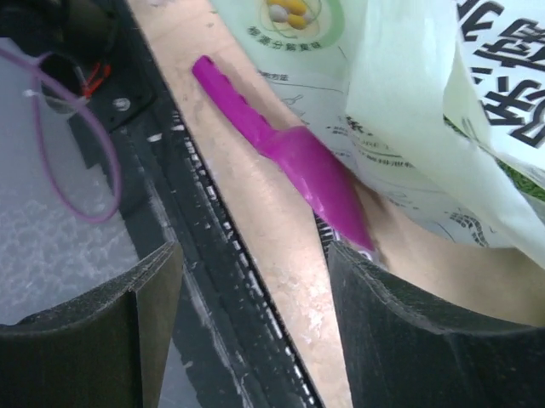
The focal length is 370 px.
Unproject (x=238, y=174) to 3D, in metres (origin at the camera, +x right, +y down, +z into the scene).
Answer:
(-0.033, -0.028, 0.348)

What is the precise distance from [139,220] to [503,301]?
1.087 feet

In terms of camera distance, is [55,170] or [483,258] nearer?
[483,258]

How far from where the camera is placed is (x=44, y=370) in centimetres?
5.3

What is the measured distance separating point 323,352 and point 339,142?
19.0 centimetres

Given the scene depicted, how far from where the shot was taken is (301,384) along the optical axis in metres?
0.33

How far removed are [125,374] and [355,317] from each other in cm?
6.5

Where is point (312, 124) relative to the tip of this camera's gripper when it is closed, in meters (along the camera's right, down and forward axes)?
(0.031, -0.066, 0.077)

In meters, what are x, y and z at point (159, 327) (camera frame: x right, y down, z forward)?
(-0.035, 0.038, 0.112)

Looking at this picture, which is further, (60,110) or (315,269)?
(60,110)

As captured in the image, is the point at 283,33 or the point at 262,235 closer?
the point at 283,33

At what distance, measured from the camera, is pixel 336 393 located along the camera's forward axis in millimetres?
318

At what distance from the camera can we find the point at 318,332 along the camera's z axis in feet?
1.06

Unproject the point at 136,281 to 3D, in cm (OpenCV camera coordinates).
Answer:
(-3.6, 2.1, 9.7)

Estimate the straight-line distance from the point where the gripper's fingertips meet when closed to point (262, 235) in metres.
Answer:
0.19

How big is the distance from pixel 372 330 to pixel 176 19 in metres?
0.37

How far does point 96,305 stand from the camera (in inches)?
3.17

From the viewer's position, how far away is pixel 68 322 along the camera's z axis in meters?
0.07

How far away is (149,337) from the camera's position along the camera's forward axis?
103mm

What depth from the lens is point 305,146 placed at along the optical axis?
0.27 metres

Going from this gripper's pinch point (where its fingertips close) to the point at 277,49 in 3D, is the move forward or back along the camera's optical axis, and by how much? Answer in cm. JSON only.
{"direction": "forward", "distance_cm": 2.7}

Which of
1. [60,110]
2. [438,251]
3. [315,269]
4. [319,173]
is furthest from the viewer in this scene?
[60,110]

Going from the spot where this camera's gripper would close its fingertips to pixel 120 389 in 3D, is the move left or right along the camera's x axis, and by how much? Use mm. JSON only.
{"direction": "left", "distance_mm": 27}

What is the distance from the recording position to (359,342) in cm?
10.6

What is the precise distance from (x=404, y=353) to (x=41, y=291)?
1.560 ft

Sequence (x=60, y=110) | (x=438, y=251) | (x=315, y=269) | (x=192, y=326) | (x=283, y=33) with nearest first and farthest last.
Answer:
(x=283, y=33), (x=438, y=251), (x=315, y=269), (x=192, y=326), (x=60, y=110)

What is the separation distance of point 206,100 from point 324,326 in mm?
238
